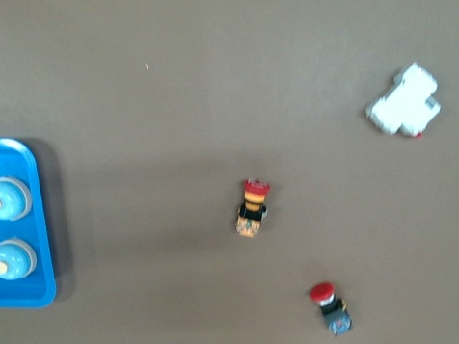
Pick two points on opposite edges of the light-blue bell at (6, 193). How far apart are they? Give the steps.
Actual span ≈ 6.1 cm
Edges: (6, 177), (6, 219)
Span in pixels = 219 − 177 = 42 px
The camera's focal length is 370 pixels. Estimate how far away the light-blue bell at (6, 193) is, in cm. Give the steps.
Depth = focal length × actual span ÷ span in pixels = 370 × 6.1 ÷ 42 = 53.7 cm
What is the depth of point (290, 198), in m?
0.550
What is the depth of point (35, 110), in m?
0.533
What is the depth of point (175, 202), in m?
0.561
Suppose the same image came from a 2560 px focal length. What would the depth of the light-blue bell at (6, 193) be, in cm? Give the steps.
Depth = focal length × actual span ÷ span in pixels = 2560 × 6.1 ÷ 42 = 371.8 cm
